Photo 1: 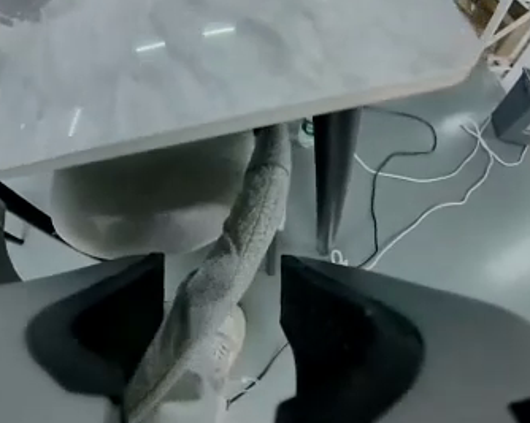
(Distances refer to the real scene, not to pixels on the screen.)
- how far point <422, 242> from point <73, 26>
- About 97.5 centimetres.
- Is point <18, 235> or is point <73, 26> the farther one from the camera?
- The more distant is point <18, 235>.
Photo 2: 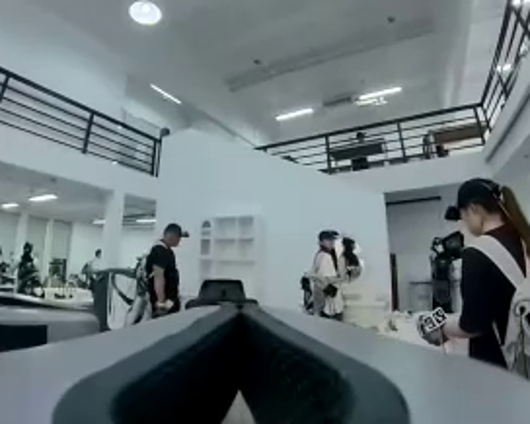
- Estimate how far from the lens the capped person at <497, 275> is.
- About 94.3 centimetres.
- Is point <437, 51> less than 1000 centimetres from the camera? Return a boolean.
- true
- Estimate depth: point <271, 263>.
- The camera is 411.7 centimetres from point <271, 263>.
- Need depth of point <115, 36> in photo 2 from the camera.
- Somewhere near 471.9 centimetres.
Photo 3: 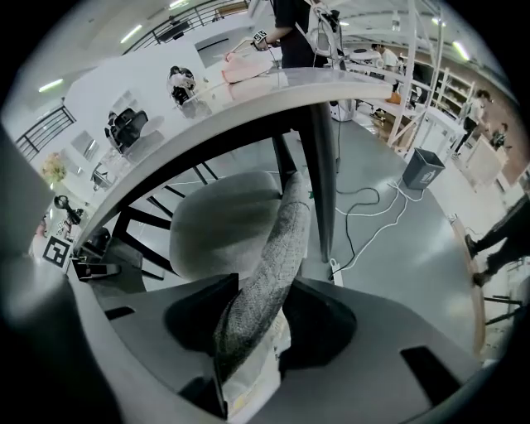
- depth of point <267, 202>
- The depth is 35.8 centimetres.
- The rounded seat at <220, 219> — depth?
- Approximately 37.0 centimetres.
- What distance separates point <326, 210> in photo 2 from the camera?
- About 388.6 centimetres.
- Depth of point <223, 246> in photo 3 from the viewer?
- It's roughly 33.7 centimetres from the lens.
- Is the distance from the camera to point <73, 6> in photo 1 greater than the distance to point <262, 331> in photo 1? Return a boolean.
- false
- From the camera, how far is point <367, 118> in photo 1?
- Roughly 89.0 centimetres from the viewpoint.
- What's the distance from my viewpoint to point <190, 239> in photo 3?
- Around 36.8 centimetres.
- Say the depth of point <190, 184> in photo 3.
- Approximately 133.3 centimetres.
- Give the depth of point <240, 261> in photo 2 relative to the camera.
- It's roughly 430.5 centimetres from the lens.
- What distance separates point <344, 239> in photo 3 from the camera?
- About 64.8 centimetres.
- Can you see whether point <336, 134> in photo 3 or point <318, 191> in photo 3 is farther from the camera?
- Point <336, 134> in photo 3 is the farther one.
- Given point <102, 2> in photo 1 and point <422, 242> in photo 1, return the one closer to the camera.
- Should be point <102, 2> in photo 1.
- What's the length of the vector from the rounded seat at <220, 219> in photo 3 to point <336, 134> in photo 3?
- The distance is about 154.6 centimetres.
